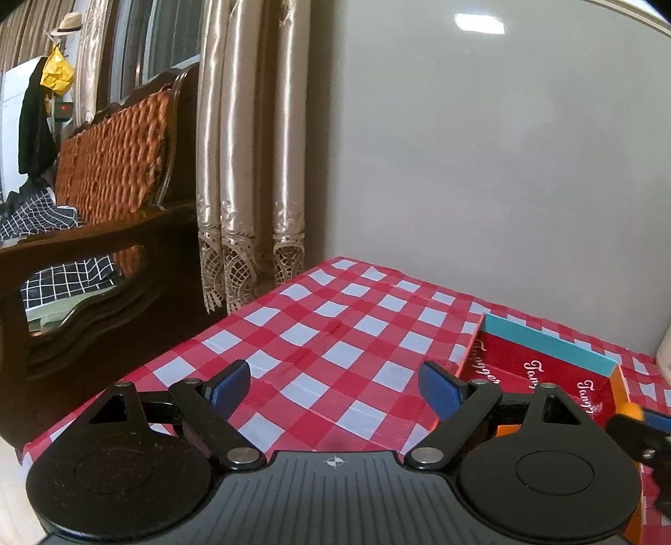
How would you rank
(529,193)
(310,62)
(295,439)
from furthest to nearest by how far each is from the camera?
(310,62), (529,193), (295,439)

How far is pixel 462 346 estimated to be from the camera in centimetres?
33.4

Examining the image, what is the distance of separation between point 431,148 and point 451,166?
0.044m

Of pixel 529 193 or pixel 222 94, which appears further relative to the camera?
pixel 222 94

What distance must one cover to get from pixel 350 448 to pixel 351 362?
3.98 inches

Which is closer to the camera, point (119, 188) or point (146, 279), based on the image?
point (146, 279)

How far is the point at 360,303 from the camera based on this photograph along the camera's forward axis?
0.405 metres

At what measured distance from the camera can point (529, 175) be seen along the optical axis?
0.379 m

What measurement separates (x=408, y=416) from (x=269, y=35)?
1.976 ft

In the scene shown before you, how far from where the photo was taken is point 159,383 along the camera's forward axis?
250 millimetres

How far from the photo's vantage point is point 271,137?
1.671ft

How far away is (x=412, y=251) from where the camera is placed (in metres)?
0.533

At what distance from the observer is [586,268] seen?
0.371m

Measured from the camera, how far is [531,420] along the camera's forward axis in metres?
0.069

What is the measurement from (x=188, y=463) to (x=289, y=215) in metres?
0.521

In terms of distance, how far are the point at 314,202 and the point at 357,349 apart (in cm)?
37.2

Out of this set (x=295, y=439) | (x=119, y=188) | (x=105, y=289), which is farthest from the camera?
(x=119, y=188)

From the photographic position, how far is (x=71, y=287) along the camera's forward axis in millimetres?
562

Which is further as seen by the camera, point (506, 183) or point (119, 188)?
point (119, 188)

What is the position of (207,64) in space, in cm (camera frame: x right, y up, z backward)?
(-22.6, 39.8, -41.7)

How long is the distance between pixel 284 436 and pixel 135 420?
0.567ft

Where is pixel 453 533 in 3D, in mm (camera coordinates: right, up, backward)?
(20, -41, -38)

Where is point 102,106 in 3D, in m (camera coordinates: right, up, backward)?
(-1.247, 0.984, -1.117)
